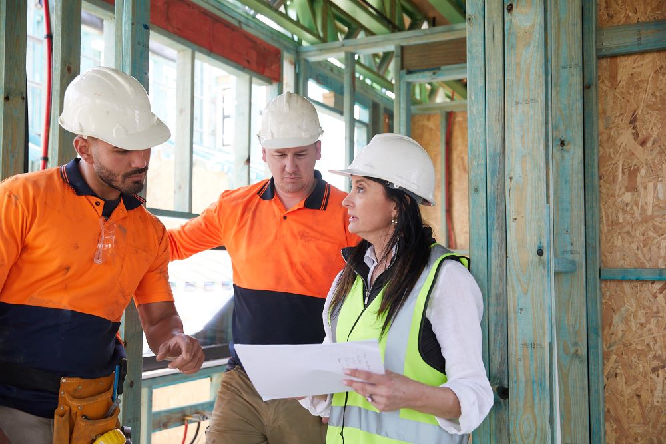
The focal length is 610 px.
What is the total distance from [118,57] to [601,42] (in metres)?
2.24

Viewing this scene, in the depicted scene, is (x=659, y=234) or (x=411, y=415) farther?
(x=659, y=234)

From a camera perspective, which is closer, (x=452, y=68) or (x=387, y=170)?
(x=387, y=170)

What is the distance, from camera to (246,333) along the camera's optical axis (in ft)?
7.67

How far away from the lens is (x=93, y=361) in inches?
68.9

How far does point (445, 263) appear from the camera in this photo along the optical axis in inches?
61.9

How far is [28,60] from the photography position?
564 centimetres

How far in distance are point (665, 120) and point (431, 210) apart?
192 inches

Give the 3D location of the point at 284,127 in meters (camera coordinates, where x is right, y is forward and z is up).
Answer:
(-0.20, 2.49, 0.39)

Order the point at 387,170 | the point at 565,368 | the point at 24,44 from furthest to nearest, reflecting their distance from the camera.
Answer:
the point at 565,368, the point at 24,44, the point at 387,170

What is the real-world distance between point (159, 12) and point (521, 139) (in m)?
2.89

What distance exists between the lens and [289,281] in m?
2.33

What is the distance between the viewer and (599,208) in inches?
116

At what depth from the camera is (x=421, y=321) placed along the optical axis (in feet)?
4.92

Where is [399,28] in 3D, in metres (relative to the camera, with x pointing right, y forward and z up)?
(0.64, 5.84, 1.85)

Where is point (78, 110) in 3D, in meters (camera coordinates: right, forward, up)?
(-0.76, 1.81, 0.33)

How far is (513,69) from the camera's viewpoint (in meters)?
1.65

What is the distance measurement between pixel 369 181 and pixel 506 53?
515 millimetres

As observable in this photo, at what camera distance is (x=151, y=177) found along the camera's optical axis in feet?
20.2

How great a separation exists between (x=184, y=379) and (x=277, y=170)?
204 cm

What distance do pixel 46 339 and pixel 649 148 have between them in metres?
2.71

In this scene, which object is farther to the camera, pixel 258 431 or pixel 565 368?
pixel 565 368

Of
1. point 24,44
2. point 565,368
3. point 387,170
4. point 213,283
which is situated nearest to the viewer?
point 387,170
